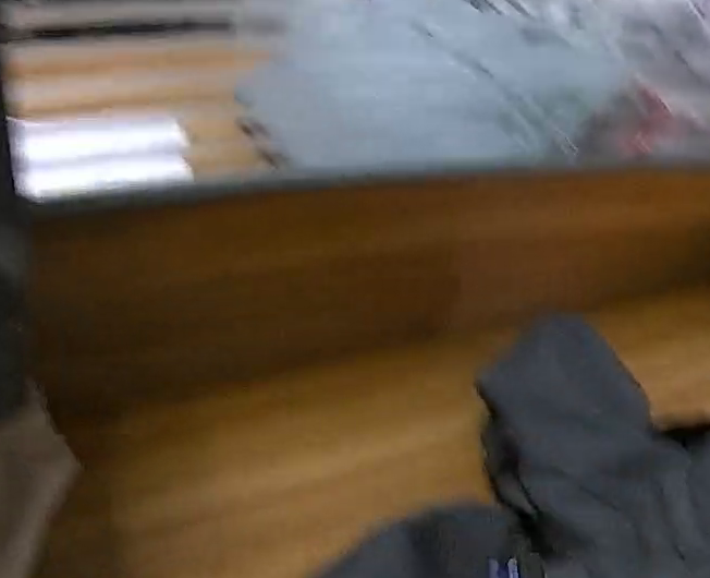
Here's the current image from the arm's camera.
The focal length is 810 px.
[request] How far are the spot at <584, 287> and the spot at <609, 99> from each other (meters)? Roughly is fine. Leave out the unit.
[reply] 0.16
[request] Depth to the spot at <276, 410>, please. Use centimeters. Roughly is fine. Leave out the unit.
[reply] 51
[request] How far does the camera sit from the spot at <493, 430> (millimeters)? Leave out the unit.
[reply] 514
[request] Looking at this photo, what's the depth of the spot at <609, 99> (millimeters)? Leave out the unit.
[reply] 572
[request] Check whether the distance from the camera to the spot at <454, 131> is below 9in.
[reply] Nope.
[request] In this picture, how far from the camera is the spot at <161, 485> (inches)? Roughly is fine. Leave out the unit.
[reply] 18
